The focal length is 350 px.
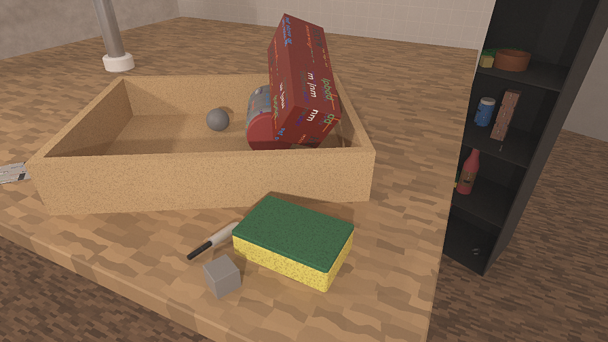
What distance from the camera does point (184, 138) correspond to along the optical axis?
1.967 feet

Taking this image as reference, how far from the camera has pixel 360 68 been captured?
37.24 inches

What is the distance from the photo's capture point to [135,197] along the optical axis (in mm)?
431

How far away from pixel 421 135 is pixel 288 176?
304 mm

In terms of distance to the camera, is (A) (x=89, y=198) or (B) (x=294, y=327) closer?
(B) (x=294, y=327)

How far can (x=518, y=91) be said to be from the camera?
1286mm

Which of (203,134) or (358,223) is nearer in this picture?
(358,223)

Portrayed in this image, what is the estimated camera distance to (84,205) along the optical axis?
431mm

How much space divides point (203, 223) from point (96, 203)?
0.438ft

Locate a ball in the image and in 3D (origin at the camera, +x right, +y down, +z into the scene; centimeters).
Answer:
(217, 119), at (-14.6, -8.6, 59.6)

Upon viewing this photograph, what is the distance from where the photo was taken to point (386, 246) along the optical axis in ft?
1.304

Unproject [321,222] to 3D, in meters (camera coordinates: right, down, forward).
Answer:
(0.019, 0.056, 0.378)

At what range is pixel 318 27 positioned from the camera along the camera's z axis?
1.813ft

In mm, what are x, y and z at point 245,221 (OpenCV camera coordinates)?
(-62, 54, 379)

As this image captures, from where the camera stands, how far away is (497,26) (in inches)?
54.40

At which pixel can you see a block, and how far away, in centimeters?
[222, 276], 32.8 centimeters

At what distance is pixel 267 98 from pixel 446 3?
84.1cm

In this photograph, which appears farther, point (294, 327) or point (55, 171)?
point (55, 171)

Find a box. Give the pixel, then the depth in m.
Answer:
(301,83), 0.457 m

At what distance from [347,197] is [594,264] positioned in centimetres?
171.9

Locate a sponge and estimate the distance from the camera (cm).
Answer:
(294, 241), 35.4 cm
